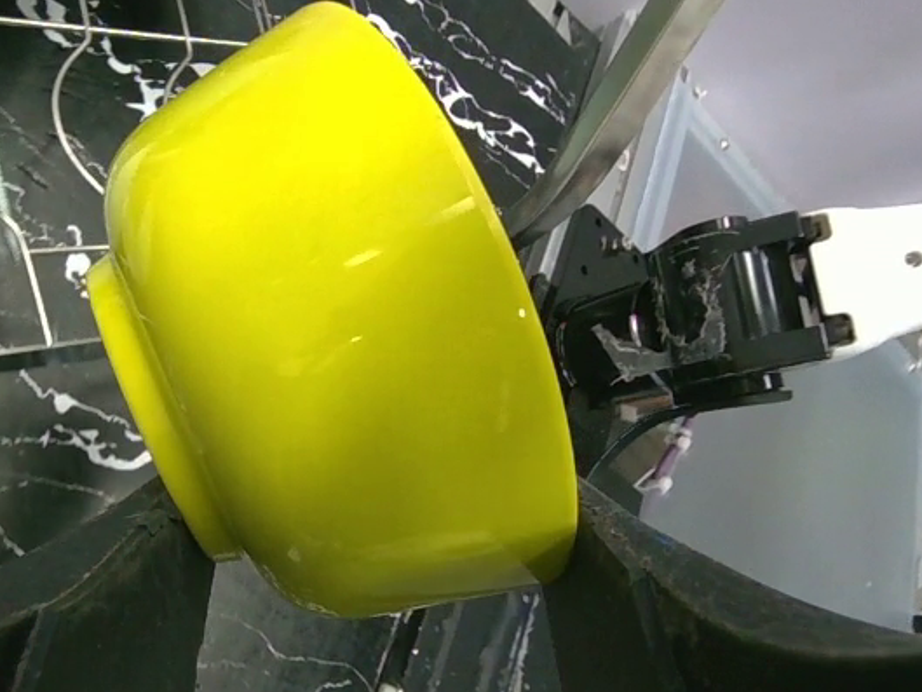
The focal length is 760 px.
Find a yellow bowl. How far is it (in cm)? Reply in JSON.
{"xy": [314, 305], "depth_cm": 9.4}
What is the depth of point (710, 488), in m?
0.52
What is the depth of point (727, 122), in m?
0.62
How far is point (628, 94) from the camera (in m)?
0.22
